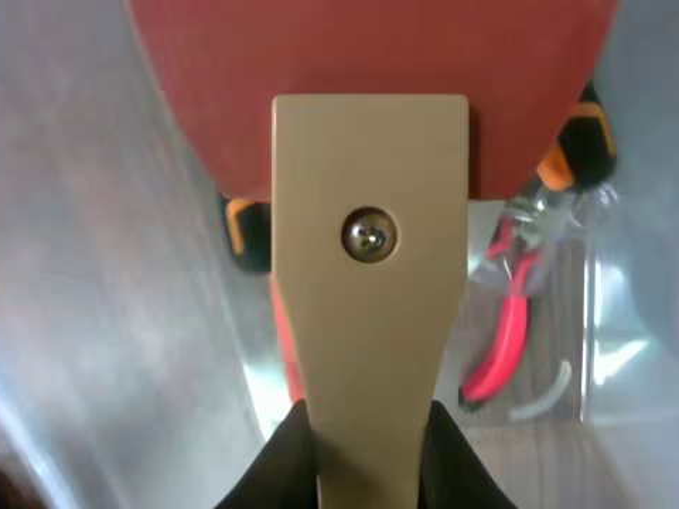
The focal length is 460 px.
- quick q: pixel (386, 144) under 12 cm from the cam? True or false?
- true
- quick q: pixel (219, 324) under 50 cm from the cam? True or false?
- true
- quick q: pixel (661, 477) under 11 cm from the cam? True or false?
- false
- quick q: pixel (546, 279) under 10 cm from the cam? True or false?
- false
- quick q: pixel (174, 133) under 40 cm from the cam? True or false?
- true
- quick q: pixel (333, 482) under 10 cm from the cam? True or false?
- true
